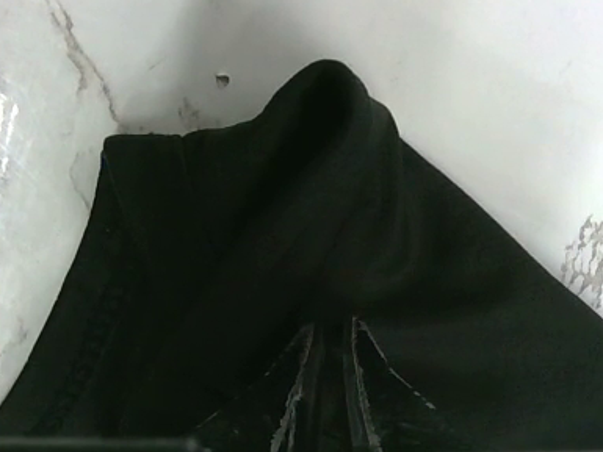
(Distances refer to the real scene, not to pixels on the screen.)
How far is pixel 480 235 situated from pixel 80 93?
0.317 feet

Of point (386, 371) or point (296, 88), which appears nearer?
point (386, 371)

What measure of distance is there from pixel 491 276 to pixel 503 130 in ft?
0.121

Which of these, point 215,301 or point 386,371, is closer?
point 386,371

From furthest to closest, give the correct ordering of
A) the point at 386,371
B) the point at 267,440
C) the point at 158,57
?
1. the point at 158,57
2. the point at 386,371
3. the point at 267,440

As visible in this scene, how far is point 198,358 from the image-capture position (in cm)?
14.1

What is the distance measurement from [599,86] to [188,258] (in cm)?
11.1

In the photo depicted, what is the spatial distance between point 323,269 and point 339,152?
0.028 meters

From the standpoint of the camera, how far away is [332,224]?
0.451ft

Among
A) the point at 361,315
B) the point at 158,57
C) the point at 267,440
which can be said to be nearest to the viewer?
the point at 267,440

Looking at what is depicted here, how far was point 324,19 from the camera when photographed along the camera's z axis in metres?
0.133

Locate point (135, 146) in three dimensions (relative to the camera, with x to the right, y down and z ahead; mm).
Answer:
(-34, -16, 129)

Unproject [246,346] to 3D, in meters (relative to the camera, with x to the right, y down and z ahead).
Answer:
(-0.013, 0.028, 0.143)

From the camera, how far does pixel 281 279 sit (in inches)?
5.46

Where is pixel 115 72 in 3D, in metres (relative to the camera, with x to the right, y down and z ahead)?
(-0.037, -0.030, 0.126)

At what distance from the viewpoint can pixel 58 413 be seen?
0.137 metres

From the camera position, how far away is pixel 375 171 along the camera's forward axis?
138 millimetres

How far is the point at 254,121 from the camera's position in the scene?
0.132 m

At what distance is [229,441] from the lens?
0.077 metres

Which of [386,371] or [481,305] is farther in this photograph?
[481,305]

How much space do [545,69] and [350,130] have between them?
0.057m

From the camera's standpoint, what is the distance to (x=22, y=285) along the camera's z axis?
13.2cm

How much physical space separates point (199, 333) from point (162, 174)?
0.036 meters
